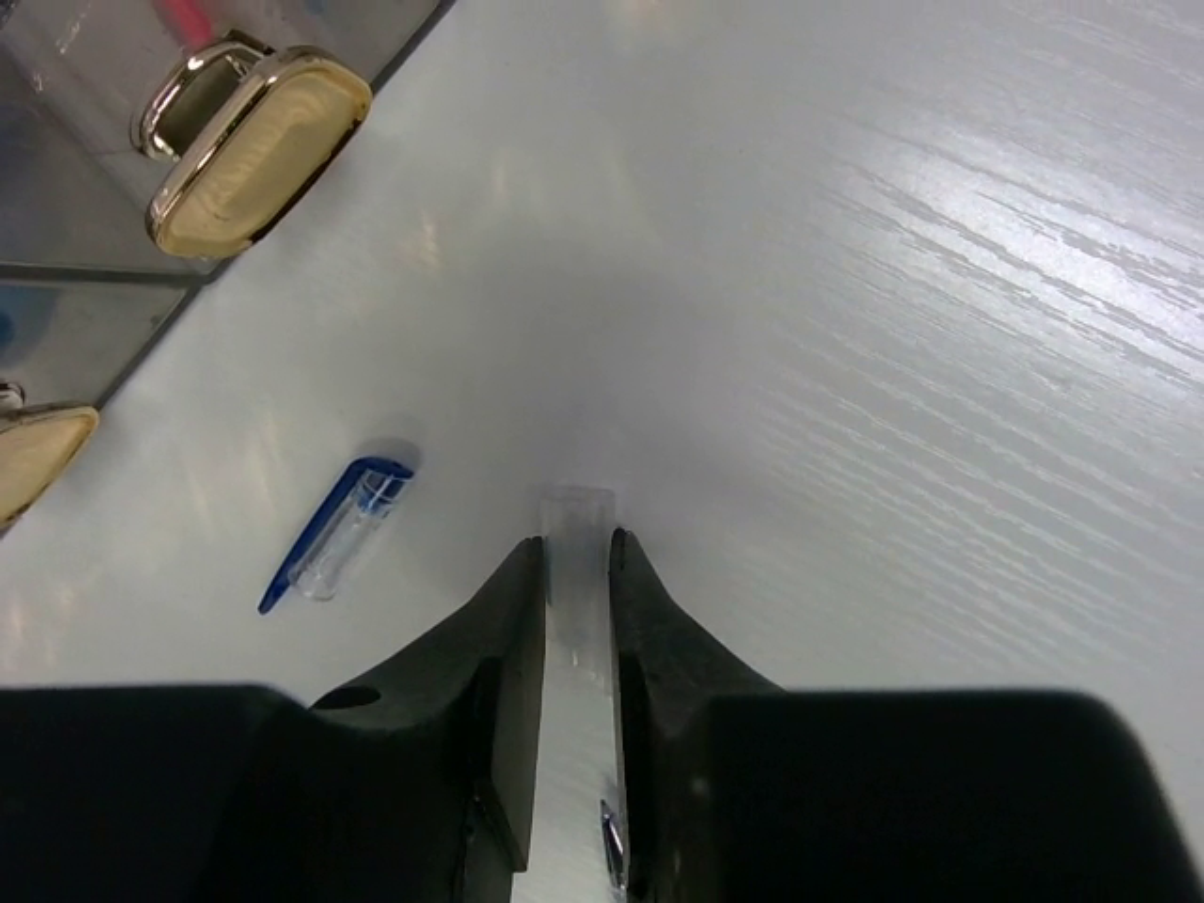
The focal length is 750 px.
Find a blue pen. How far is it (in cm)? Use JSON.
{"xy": [358, 506], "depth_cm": 15.8}
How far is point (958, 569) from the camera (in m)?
0.140
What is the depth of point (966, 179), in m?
0.128
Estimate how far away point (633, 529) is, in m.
0.150
